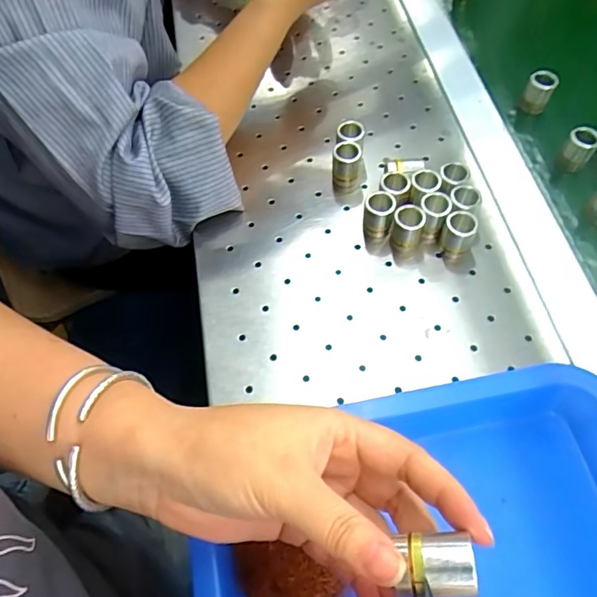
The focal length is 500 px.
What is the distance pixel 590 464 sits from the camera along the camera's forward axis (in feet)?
0.995

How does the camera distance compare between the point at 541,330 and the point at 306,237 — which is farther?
the point at 306,237

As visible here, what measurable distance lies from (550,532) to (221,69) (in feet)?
1.267

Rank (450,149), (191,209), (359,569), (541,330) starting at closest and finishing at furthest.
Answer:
(359,569) < (541,330) < (191,209) < (450,149)

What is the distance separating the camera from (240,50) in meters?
0.371

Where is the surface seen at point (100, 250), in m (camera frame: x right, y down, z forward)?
(-0.223, -0.055, 0.569)

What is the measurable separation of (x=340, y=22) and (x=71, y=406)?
475mm

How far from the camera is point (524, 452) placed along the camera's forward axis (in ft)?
1.039

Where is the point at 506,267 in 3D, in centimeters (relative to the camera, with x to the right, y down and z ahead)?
(15.6, -2.3, 37.8)

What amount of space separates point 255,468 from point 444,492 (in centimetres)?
7.6

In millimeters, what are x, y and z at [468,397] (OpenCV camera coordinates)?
(102, 60, 304)

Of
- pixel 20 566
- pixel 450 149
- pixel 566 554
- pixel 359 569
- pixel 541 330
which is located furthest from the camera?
pixel 450 149

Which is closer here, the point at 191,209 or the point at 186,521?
the point at 186,521

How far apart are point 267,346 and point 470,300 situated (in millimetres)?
152

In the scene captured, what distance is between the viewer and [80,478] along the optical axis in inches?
9.10

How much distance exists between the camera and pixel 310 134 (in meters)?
0.452

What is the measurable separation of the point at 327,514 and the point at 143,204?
0.865 ft

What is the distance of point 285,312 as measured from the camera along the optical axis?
0.369m

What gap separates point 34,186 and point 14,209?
0.199ft

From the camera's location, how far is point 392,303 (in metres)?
0.368

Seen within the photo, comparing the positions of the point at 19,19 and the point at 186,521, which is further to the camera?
the point at 19,19

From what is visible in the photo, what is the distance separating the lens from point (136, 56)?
0.365 metres

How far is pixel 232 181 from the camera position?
386 mm
